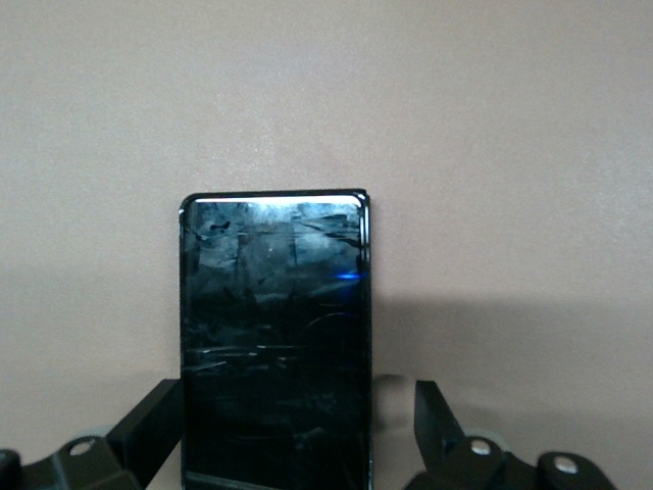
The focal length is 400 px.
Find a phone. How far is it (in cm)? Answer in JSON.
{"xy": [278, 332], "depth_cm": 14.3}
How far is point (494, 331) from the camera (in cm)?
15.4
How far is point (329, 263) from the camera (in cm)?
14.2
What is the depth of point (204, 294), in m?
0.145
